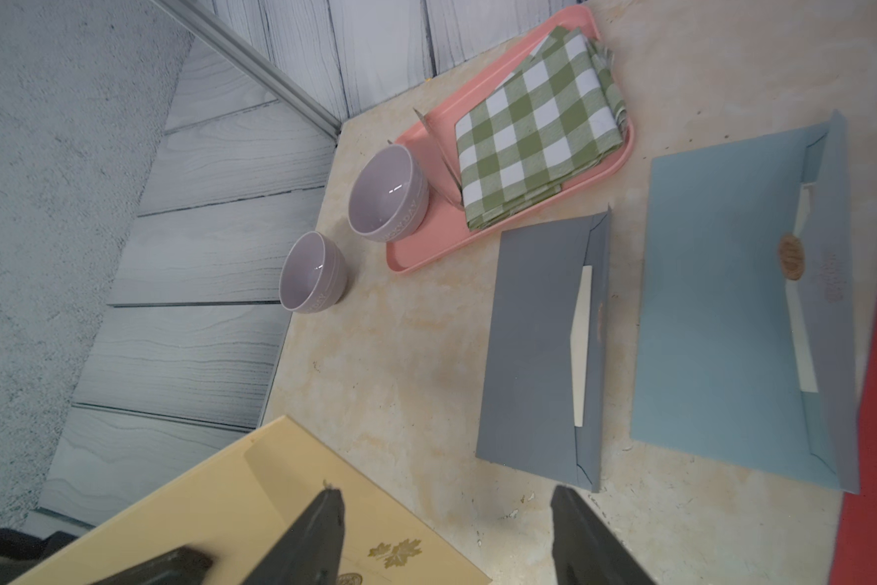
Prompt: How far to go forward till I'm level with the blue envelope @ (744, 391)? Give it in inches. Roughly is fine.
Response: Approximately 4 in.

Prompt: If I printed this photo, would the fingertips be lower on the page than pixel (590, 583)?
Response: No.

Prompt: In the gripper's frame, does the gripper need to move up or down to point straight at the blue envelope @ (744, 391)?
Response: Move the gripper down.

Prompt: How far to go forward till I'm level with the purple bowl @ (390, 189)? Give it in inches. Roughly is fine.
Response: Approximately 16 in.

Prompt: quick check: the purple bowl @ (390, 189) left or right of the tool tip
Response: Looks like left.

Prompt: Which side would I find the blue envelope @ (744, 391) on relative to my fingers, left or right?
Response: From what I can see, right.

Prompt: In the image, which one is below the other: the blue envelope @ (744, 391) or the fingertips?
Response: In the image, the fingertips are below the blue envelope @ (744, 391).

